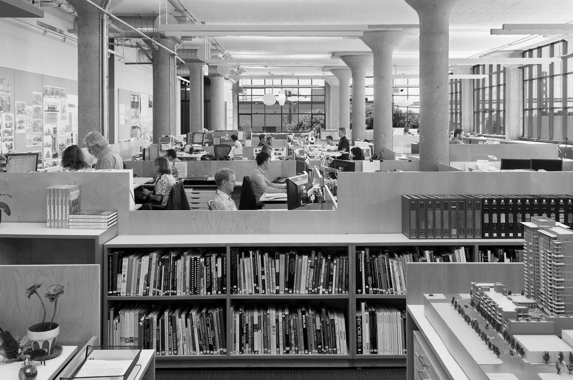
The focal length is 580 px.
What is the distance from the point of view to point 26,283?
2688mm

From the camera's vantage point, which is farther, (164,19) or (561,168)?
(164,19)

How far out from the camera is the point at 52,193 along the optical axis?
4285mm

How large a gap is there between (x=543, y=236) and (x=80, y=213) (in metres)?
3.25

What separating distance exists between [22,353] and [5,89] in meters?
8.80

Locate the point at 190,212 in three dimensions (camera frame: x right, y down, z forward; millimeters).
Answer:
(-715, 166, 4340)

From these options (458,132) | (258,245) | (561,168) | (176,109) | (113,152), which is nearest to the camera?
(258,245)

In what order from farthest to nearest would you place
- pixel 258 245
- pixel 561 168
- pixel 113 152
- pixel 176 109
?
pixel 176 109
pixel 561 168
pixel 113 152
pixel 258 245

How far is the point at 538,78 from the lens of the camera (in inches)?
743

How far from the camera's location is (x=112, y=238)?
4230 millimetres

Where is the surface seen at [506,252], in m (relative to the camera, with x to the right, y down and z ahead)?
(1.60, 0.45, 4.21)

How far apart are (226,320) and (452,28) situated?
13605 mm

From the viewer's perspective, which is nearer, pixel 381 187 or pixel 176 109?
pixel 381 187

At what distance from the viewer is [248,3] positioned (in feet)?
41.3

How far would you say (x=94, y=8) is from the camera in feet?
30.7

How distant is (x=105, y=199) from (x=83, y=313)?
186 cm

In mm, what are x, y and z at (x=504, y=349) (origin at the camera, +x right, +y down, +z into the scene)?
(678, 495, 1804)

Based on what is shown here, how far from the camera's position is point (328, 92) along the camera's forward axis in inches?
1389

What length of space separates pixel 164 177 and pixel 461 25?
10.9 meters

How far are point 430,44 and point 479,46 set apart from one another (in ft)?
42.7

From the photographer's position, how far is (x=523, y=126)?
20.2 m

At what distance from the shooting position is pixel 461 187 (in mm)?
4539
